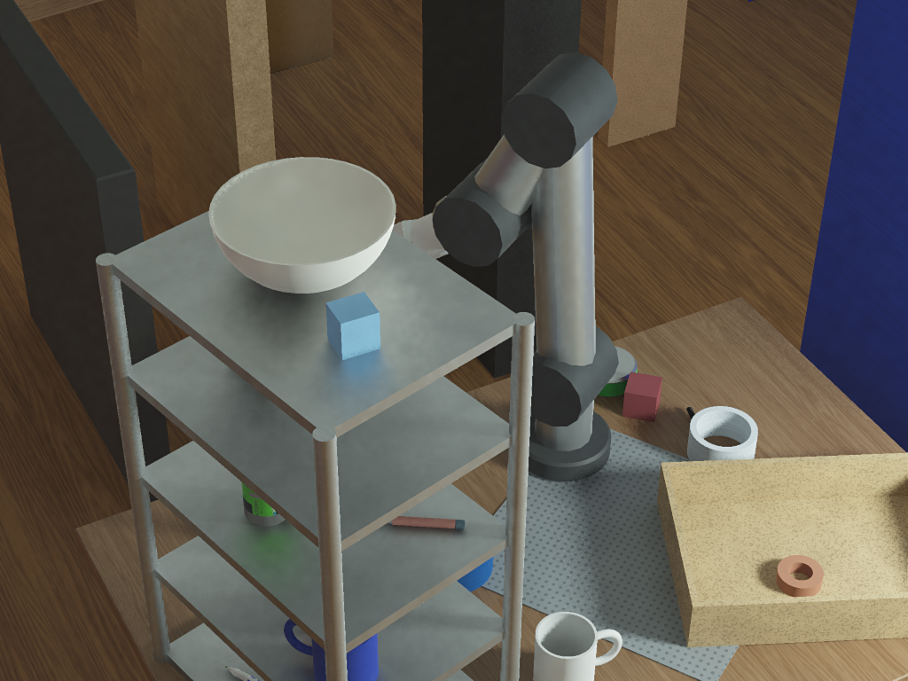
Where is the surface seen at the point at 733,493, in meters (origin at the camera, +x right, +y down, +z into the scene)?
(0.381, 0.208, 2.517)

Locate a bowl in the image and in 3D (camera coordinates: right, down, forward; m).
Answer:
(302, 223), at (-0.159, -0.124, 1.952)

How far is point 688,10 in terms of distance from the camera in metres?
5.149

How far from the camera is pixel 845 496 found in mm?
2535

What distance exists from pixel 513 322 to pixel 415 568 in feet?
1.060

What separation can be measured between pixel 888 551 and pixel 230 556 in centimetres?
93.4

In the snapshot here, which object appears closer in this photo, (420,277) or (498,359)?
(420,277)

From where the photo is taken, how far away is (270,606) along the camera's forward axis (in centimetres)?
216.1

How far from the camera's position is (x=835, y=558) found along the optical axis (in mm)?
2449

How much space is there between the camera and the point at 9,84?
353.0 cm

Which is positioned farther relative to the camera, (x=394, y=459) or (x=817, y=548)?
(x=817, y=548)

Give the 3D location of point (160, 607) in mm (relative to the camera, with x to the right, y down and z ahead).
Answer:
(-357, 325, 2248)

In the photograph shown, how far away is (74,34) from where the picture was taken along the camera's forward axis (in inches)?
197.86

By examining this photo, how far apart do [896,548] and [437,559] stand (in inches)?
29.82

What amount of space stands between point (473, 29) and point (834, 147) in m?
0.932

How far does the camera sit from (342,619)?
1.871 metres

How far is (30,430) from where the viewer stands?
12.440 feet

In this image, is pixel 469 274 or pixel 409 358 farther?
pixel 469 274
